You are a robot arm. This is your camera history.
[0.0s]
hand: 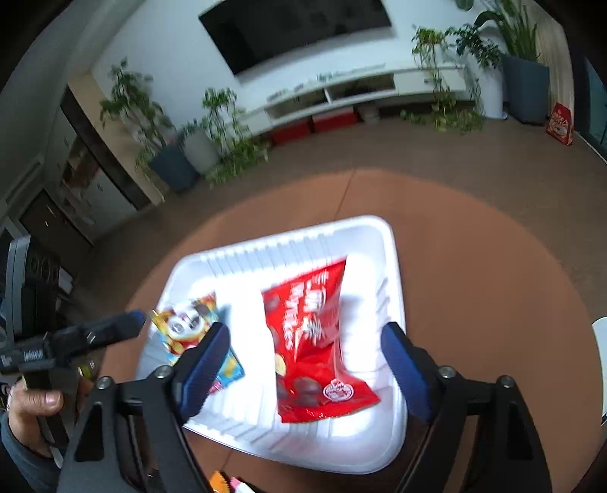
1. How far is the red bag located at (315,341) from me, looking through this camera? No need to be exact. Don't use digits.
fifteen centimetres
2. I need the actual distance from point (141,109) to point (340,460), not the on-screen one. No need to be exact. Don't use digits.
two hundred eighty-three centimetres
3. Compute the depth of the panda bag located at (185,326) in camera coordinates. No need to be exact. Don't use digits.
twenty-one centimetres
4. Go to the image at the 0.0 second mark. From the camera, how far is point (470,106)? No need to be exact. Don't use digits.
one hundred sixteen centimetres
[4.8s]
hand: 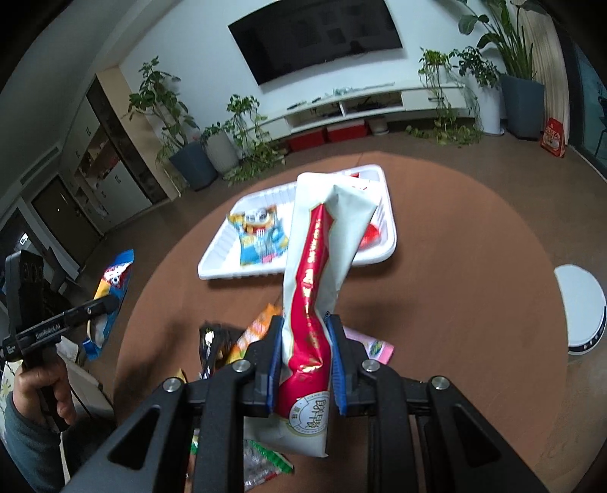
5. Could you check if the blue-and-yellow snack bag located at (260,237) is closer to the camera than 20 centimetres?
no
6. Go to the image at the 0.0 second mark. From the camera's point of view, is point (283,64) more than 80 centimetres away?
yes
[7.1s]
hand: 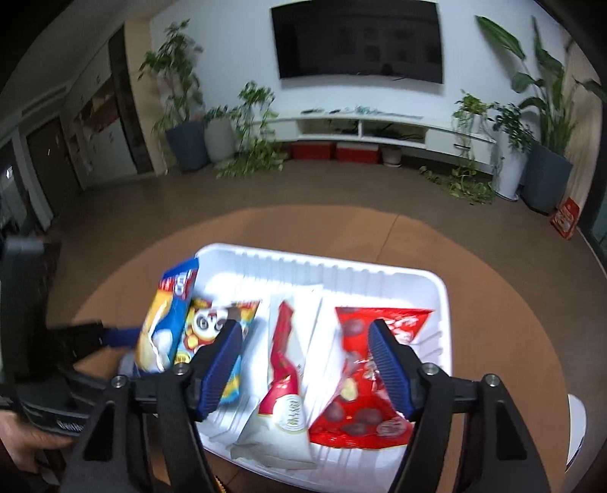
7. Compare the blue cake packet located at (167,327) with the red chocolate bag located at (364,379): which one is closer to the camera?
the red chocolate bag
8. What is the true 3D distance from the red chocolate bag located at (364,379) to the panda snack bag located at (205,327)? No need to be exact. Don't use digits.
fourteen centimetres
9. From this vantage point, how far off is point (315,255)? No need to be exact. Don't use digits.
twenty-nine centimetres
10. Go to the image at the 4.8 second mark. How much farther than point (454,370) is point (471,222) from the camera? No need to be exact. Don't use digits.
nine centimetres
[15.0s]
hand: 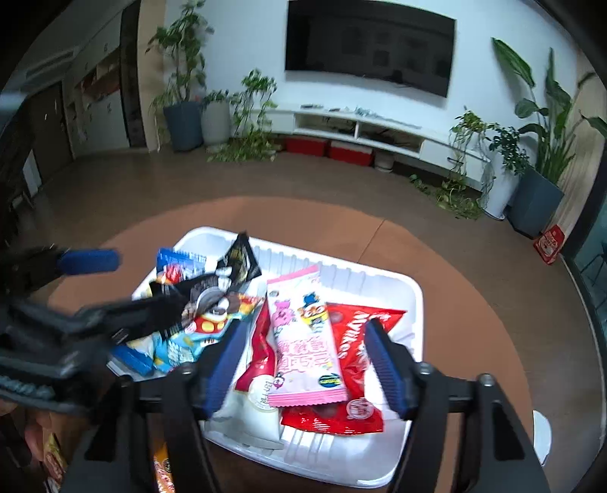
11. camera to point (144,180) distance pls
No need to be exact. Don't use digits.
one hundred sixty-three centimetres
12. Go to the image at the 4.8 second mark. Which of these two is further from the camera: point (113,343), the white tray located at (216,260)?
point (113,343)
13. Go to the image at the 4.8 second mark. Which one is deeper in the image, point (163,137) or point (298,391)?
point (163,137)
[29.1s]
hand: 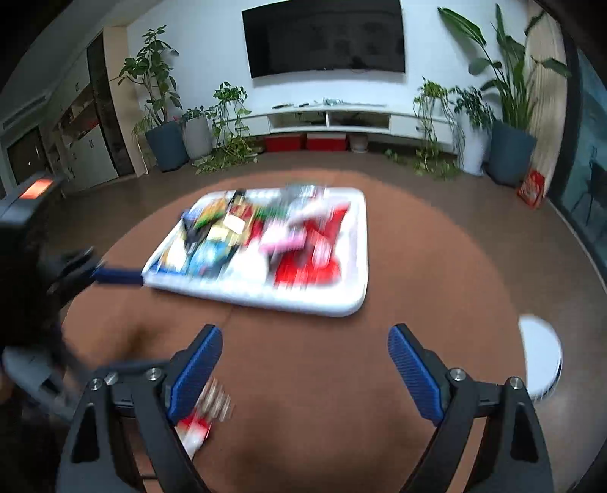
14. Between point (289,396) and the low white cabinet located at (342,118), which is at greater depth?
the low white cabinet located at (342,118)
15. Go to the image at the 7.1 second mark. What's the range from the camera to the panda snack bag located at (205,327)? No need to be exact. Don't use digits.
eighteen centimetres
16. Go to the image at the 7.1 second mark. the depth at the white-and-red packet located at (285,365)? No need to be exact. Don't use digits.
fourteen centimetres
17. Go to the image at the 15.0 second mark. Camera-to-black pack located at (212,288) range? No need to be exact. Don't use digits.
nineteen centimetres
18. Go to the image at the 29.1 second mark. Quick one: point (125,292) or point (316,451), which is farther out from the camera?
point (125,292)
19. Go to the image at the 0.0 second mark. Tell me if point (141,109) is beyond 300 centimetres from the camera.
no
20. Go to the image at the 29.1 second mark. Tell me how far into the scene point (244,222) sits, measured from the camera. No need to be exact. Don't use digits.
twenty-six centimetres
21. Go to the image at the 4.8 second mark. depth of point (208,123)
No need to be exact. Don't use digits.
two hundred eleven centimetres
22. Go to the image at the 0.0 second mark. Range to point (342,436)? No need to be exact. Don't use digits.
thirteen centimetres
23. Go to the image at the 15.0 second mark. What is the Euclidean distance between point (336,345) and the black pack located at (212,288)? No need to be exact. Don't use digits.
twelve centimetres
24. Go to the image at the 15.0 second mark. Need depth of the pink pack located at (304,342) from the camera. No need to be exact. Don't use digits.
fifteen centimetres
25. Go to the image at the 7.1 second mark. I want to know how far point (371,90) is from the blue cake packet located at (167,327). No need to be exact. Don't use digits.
two hundred sixteen centimetres
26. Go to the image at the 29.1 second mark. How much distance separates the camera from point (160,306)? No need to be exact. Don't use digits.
twenty-five centimetres
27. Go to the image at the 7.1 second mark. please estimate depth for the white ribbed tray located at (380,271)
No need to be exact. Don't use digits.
twenty-two centimetres
